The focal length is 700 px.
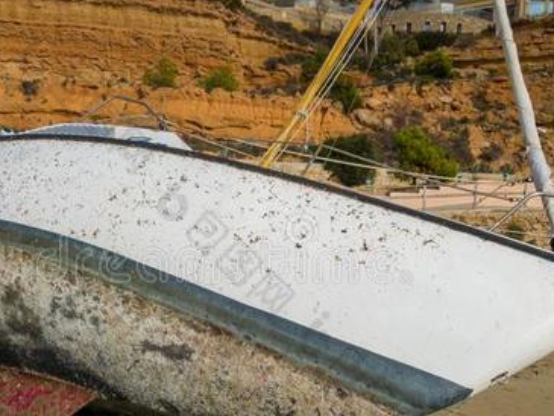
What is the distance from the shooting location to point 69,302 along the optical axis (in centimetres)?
346

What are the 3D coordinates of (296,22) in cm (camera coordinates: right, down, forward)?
(150, -1475, 5654)

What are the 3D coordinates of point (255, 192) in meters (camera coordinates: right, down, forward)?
(-0.10, -0.07, 3.31)

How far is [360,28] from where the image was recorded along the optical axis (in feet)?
23.3

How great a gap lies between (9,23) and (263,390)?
46103 millimetres

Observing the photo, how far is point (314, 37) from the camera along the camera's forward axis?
5536cm

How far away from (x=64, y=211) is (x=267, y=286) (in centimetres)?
112

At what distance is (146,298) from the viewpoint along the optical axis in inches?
132

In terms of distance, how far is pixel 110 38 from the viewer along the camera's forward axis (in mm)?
45348

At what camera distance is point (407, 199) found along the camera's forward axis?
720 inches

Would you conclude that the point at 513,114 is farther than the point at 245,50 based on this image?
No

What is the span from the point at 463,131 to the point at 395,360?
37.4m

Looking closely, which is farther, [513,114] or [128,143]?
[513,114]

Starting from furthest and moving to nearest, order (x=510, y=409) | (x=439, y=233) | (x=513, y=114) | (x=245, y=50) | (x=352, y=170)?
(x=245, y=50)
(x=513, y=114)
(x=352, y=170)
(x=510, y=409)
(x=439, y=233)

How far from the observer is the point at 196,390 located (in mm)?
3378

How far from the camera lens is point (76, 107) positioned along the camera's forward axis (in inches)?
1518

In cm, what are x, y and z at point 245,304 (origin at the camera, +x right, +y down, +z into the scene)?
(-15, 45, 325)

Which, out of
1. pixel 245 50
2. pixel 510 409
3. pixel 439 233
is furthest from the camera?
pixel 245 50

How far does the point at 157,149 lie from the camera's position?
3473 mm

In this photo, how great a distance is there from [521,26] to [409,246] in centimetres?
5010

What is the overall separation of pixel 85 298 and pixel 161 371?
1.73ft

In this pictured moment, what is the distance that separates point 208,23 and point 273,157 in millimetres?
44133

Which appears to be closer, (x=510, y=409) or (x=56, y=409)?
(x=56, y=409)
